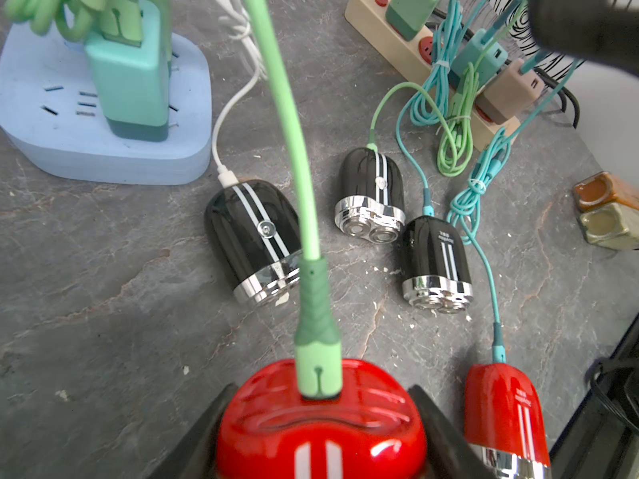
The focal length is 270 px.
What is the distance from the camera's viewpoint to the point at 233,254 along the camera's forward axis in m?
0.149

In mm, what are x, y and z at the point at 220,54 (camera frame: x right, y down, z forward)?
(-85, -148, 233)

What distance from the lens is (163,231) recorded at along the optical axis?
0.164m

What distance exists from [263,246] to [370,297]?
0.095 metres

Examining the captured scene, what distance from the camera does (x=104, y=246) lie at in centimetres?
15.0

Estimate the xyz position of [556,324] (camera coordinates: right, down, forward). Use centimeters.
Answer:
(24.8, 8.3, 27.4)

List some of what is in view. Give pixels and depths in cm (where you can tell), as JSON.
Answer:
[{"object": "glossy red electric shaver", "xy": [319, 423], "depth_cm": 5.9}, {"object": "blue power strip", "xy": [67, 141], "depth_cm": 13.5}, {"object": "green cable", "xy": [296, 137]}]

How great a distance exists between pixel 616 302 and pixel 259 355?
1.476 feet

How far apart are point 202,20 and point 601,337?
20.11 inches

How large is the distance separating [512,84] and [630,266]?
34.1 cm

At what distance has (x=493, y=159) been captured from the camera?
0.274m

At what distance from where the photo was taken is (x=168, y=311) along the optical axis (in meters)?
0.150

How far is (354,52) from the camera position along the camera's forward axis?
310mm

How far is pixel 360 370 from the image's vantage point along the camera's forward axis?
0.239 feet

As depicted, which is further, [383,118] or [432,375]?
[383,118]

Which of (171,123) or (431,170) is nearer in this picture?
(171,123)

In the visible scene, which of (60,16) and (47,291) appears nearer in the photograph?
(60,16)

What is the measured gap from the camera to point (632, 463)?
239 millimetres
